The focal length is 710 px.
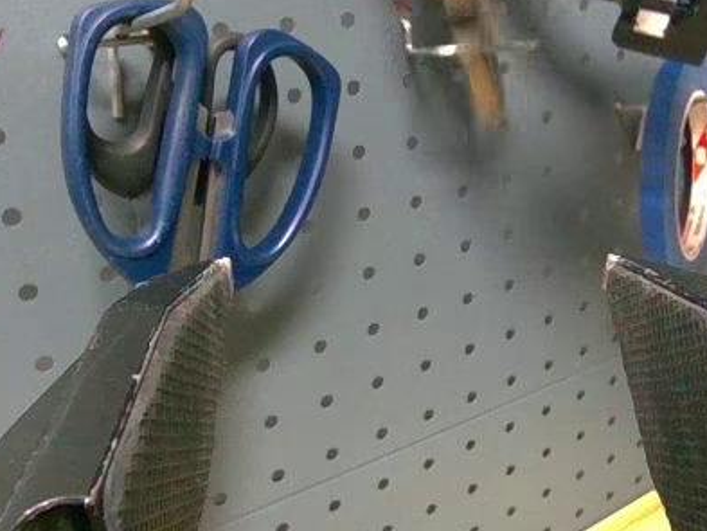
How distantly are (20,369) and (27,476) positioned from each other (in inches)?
6.82

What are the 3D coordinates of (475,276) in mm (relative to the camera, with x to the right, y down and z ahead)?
(53, 5, 310)

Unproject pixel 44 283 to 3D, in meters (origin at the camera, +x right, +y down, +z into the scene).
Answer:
(-0.094, 0.005, 0.216)

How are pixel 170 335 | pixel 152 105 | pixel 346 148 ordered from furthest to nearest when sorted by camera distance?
pixel 346 148, pixel 152 105, pixel 170 335

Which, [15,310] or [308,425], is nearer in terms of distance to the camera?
[15,310]

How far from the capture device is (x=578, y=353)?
1.181 ft

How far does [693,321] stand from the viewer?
83mm

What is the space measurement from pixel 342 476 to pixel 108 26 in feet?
0.665

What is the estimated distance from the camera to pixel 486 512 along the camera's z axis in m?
0.357

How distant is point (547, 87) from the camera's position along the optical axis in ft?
0.981

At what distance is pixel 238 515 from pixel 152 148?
0.512 ft

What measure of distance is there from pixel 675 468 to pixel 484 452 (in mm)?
266

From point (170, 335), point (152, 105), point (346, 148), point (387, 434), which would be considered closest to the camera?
point (170, 335)

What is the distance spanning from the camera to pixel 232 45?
20.3 cm

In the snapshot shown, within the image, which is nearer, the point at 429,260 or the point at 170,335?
the point at 170,335

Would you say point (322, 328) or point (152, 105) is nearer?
point (152, 105)

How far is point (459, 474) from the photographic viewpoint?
1.112ft

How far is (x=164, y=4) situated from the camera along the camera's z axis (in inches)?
7.25

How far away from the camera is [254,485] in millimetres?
279

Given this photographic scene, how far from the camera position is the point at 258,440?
0.274 metres

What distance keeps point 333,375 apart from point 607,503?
216 millimetres

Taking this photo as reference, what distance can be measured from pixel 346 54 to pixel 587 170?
138 millimetres

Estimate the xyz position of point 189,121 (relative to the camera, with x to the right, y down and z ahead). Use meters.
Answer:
(-0.043, -0.038, 0.186)
